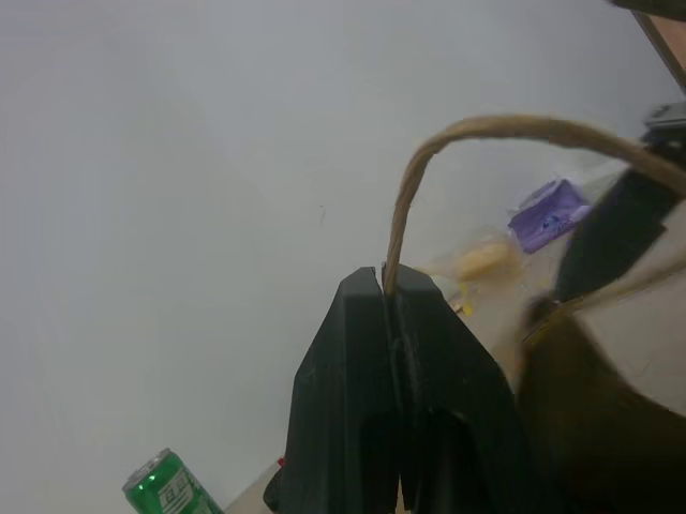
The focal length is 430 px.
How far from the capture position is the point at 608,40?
929 millimetres

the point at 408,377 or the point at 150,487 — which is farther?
the point at 150,487

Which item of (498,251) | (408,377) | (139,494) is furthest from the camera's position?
(498,251)

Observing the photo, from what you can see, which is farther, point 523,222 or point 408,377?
point 523,222

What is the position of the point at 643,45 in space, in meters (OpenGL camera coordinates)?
(0.697, 0.490, -0.964)

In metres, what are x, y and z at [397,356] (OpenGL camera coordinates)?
(0.009, -0.016, -0.068)

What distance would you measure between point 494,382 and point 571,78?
1011 mm

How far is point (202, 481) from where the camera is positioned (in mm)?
558

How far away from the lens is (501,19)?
2.786 feet

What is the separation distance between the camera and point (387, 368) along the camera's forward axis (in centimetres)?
6.3

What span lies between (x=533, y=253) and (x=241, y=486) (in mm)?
535

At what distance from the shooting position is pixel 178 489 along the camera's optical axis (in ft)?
1.359

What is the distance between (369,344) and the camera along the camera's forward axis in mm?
67

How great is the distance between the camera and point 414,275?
83 millimetres

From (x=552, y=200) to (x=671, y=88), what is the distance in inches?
24.26

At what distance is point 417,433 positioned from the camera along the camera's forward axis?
0.061m

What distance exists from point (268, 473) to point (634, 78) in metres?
1.087

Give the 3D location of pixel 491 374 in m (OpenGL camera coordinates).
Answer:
(0.023, -0.018, -0.064)

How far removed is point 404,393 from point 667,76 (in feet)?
4.116

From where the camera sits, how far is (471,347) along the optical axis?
6.7cm

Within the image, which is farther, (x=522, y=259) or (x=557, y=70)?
(x=557, y=70)

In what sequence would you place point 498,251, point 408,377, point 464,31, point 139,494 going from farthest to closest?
point 464,31, point 498,251, point 139,494, point 408,377

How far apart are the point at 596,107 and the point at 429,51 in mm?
385
